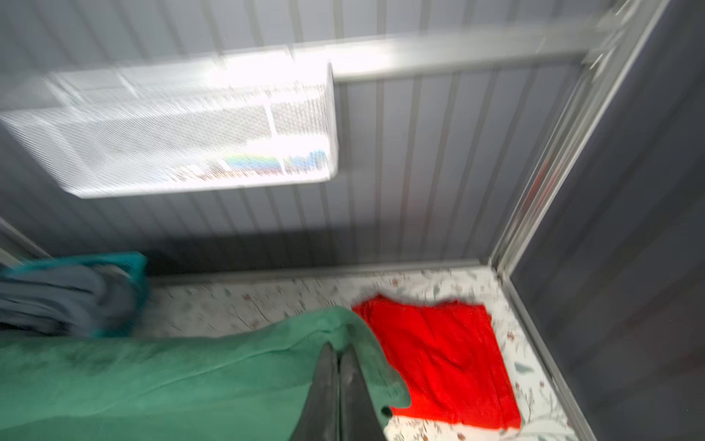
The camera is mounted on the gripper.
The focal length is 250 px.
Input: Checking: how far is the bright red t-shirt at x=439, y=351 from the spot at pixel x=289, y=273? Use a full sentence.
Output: The real-world distance between the bright red t-shirt at x=439, y=351 and the spot at pixel x=289, y=273 is approximately 389 mm.
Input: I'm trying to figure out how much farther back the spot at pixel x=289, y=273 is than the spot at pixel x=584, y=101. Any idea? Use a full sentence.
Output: Subtracting the depth of the spot at pixel x=584, y=101 from that of the spot at pixel x=289, y=273 gives 290 mm.
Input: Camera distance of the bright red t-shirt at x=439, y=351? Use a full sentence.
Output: In this image, the depth of the bright red t-shirt at x=439, y=351 is roughly 455 mm.
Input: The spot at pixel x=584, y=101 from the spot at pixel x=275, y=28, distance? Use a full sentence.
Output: The Euclidean distance from the spot at pixel x=584, y=101 to the spot at pixel x=275, y=28 measures 461 mm.
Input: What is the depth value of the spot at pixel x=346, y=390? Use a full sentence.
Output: The spot at pixel x=346, y=390 is at a depth of 69 mm.
